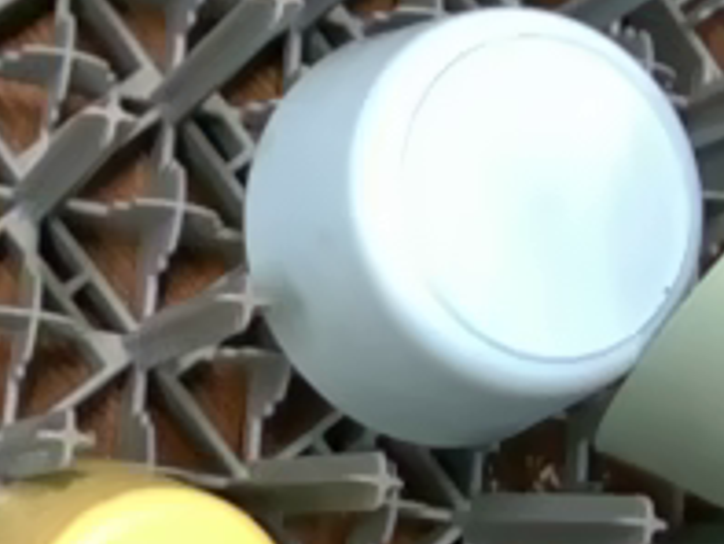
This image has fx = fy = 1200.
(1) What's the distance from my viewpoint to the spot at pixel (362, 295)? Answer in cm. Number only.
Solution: 30
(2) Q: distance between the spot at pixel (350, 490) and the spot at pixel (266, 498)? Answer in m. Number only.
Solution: 0.03
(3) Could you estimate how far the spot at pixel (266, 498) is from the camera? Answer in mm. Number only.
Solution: 343
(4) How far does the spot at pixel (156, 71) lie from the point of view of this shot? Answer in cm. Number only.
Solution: 36
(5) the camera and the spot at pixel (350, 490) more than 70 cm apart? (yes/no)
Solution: no
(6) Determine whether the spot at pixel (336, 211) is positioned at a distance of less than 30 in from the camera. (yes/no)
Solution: yes
